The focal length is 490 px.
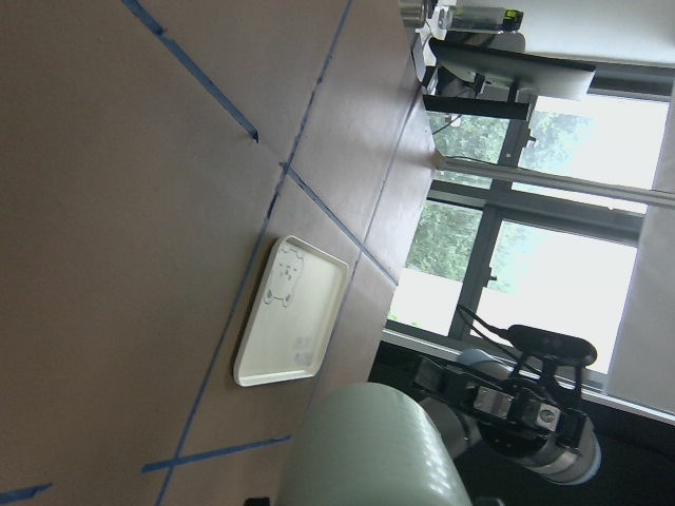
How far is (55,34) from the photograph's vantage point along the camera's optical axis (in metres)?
0.33

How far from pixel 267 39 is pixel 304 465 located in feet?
1.70

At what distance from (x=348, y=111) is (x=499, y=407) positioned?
0.55 meters

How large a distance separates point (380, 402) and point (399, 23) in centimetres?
89.8

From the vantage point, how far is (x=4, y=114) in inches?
12.44

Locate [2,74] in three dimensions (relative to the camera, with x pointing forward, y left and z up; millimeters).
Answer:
(308, 212, 115)

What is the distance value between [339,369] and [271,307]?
1.371 ft

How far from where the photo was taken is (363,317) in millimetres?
1159

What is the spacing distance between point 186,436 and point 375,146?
2.051 ft

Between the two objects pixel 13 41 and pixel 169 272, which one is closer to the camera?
pixel 13 41

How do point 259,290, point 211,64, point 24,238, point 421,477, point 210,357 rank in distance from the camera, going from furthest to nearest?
point 259,290 > point 210,357 > point 211,64 > point 24,238 > point 421,477

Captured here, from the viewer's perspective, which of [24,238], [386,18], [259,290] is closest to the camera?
[24,238]

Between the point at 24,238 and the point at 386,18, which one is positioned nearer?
the point at 24,238

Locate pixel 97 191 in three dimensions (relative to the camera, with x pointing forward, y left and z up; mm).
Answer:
(396, 194, 52)

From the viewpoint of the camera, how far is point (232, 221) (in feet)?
1.89

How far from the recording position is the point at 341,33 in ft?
2.34

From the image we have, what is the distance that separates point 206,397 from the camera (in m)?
0.61

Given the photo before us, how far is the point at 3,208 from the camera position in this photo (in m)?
0.33

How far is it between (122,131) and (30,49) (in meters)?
0.09

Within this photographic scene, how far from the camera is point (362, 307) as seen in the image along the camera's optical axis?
3.732 ft

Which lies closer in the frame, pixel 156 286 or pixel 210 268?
pixel 156 286

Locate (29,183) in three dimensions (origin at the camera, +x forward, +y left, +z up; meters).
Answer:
(0.342, 0.216, 0.050)

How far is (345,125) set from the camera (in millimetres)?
806
